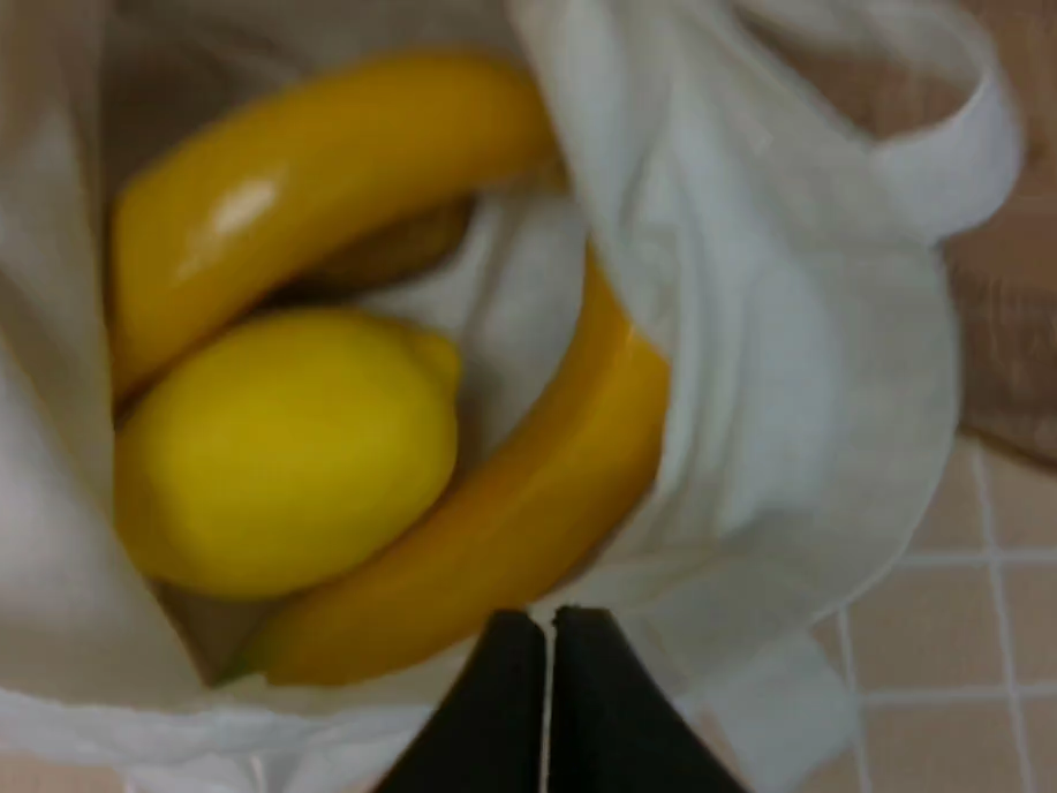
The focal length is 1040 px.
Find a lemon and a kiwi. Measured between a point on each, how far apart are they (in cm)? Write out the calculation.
Lemon: at (284, 450), depth ≈ 21.7 cm
Kiwi: at (393, 247), depth ≈ 27.9 cm
Gap in the image plane ≈ 5.5 cm
Depth gap = 27.9 - 21.7 = 6.2 cm
Straight-line distance = √(gap in the image plane² + depth gap²) = √(5.5² + 6.2²) = 8.3 cm
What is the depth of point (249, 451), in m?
0.216
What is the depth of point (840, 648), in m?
0.299
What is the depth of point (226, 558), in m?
0.217
